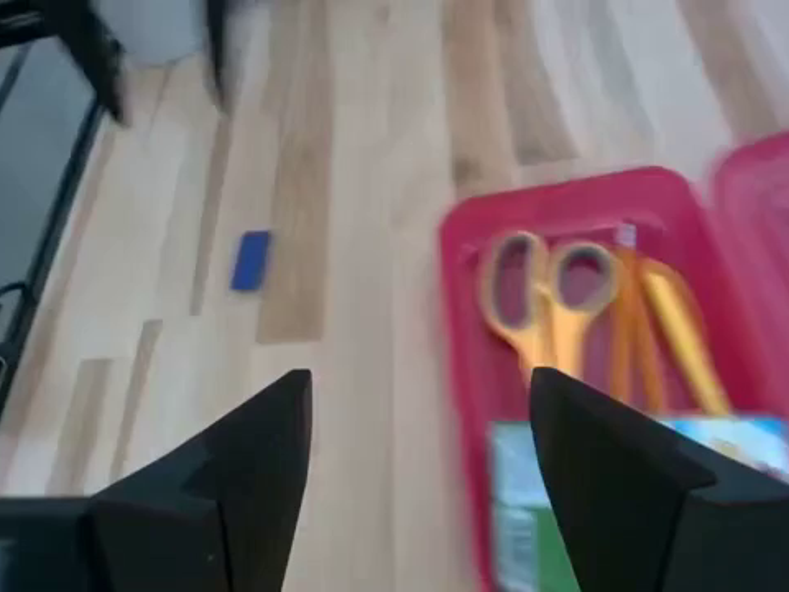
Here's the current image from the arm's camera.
(1) With 3 inches more along my pointing direction, would I still be short of the yellow-handled scissors at pixel (x=544, y=336)? Write 1 for yes and 0 for no.
Solution: 1
(2) For the next grasp on the yellow-handled scissors at pixel (x=544, y=336), shift left or shift right?
Solution: Right.
